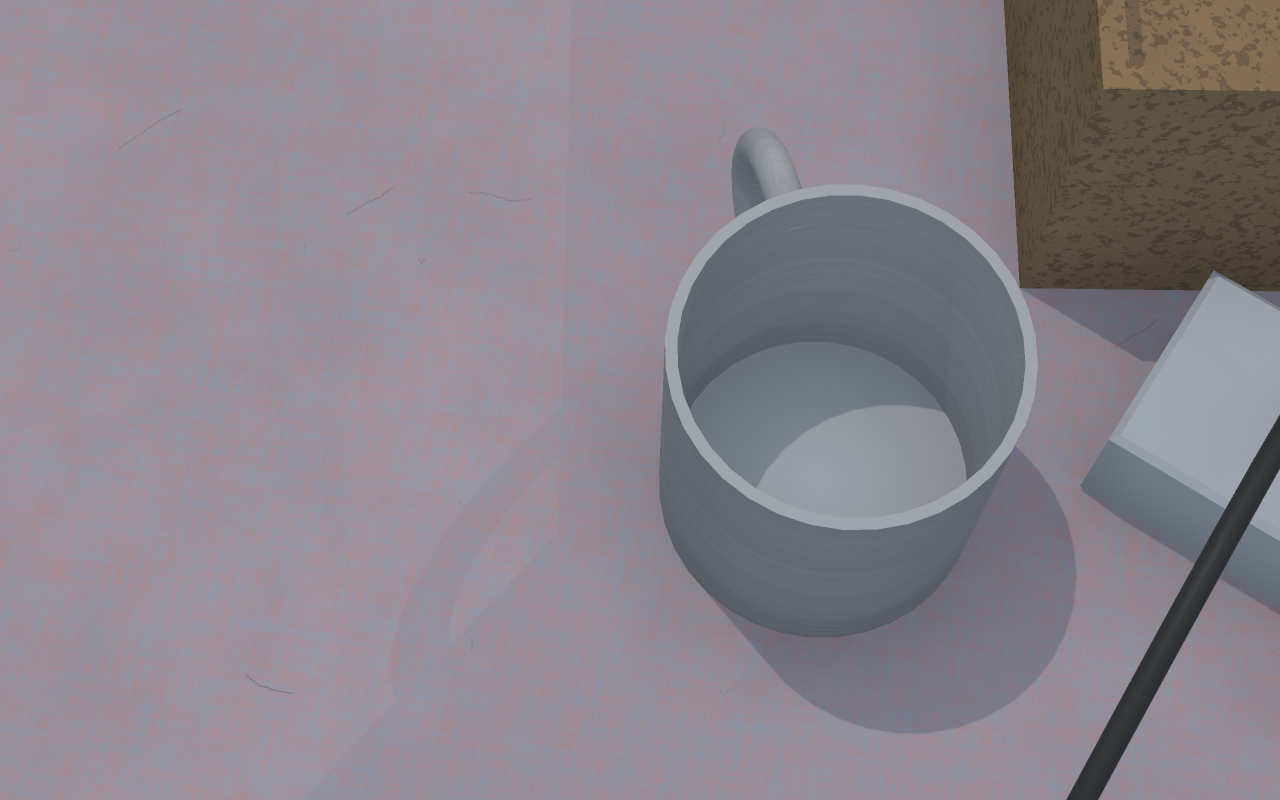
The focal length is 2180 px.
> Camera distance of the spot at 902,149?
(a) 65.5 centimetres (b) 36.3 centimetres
a
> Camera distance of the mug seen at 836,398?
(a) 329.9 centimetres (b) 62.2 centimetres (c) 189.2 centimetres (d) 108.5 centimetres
b
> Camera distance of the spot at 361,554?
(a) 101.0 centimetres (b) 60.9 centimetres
b
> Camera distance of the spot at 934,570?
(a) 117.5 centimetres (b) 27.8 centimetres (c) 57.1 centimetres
c
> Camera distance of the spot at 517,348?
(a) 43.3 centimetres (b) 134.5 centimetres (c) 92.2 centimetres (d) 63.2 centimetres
d
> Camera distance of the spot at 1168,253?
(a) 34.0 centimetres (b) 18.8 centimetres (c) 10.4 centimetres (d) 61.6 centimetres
d
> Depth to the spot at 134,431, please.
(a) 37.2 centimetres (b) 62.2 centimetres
b
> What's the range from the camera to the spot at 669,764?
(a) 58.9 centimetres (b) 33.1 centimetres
a
